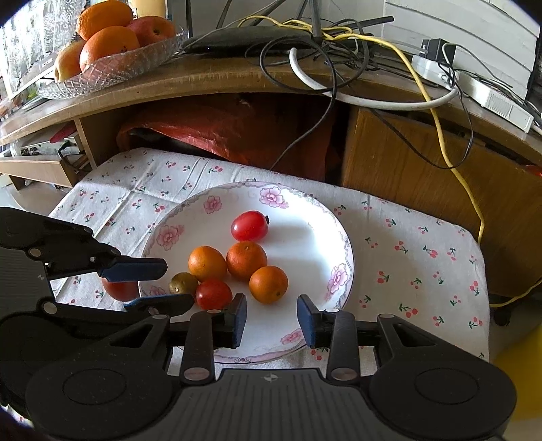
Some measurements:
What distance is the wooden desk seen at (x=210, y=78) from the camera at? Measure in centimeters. 21.1 centimeters
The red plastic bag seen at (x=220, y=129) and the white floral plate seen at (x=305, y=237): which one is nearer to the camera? the white floral plate
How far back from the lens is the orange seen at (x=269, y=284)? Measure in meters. 0.189 meters
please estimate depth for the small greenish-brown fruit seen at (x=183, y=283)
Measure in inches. 7.4 inches
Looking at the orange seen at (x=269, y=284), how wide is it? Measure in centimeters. 3.1 centimeters
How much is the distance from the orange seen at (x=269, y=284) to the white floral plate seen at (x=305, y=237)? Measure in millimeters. 73 millimeters
